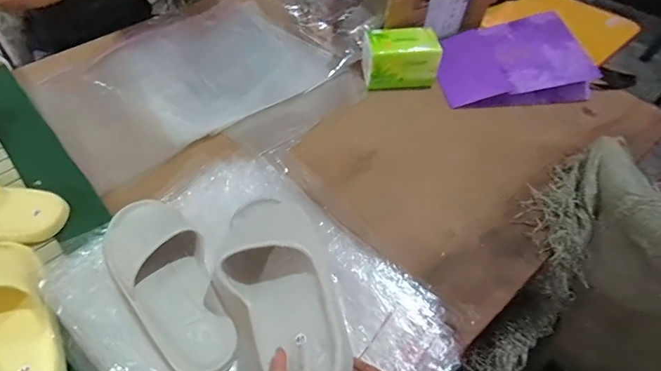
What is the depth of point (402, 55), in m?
0.76
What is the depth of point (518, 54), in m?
0.76
